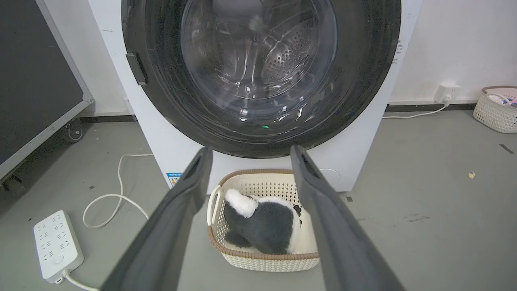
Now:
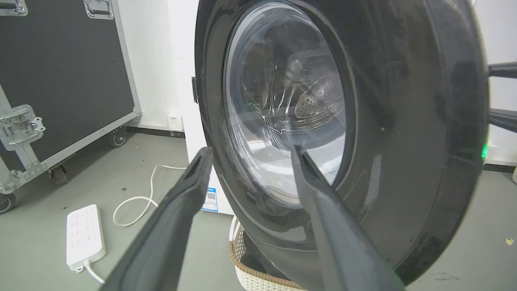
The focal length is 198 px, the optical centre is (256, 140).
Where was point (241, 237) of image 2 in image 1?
[222, 216]
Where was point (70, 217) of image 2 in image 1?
[36, 228]
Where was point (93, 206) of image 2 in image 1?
[60, 212]
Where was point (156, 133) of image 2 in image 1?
[116, 120]
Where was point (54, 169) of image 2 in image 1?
[5, 181]
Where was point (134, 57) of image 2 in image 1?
[67, 36]
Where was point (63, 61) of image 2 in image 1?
out of view
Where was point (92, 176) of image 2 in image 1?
[53, 179]
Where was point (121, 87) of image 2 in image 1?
[60, 74]
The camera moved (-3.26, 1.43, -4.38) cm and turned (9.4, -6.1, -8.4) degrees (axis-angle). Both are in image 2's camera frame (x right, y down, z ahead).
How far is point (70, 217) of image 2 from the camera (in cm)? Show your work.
Same point in image 1: (36, 228)
Lens distortion: too large to triangulate
Depth ≈ 67.7 cm
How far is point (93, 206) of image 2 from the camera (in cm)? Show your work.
Same point in image 1: (60, 212)
Lens distortion: too large to triangulate
Depth ≈ 72.8 cm
